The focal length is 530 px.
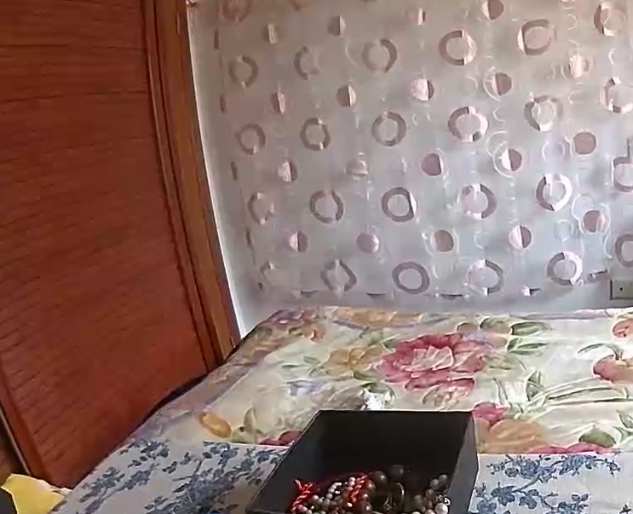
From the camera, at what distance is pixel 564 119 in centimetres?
185.2

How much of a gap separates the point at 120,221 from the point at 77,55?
437 mm

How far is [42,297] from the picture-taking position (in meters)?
1.019

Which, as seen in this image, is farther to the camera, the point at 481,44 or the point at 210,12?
the point at 210,12

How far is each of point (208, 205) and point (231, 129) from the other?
0.363m

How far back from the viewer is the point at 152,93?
1382 millimetres

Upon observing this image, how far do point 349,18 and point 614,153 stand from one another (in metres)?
1.222

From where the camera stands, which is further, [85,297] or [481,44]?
[481,44]

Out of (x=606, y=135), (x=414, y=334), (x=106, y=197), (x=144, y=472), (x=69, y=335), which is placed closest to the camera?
(x=144, y=472)

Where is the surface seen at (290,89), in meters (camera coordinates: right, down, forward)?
(-0.141, -0.744, 2.258)

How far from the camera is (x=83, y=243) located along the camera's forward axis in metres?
1.151

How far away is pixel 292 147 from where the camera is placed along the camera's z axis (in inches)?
91.18

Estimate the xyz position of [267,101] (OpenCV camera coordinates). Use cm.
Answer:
(-24.3, -70.3, 231.3)

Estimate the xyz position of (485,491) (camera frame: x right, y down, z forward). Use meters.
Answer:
(0.120, 0.171, 0.343)

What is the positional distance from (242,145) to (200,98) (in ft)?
1.113

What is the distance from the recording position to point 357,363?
131.9cm

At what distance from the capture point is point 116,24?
1.240 meters

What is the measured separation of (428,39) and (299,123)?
65.4cm

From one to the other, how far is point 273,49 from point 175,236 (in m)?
1.185

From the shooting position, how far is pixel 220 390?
1181 mm

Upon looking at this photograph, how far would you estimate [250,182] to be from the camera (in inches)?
95.77

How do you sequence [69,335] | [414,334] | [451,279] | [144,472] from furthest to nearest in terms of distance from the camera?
[451,279], [414,334], [69,335], [144,472]

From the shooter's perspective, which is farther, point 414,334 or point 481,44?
point 481,44
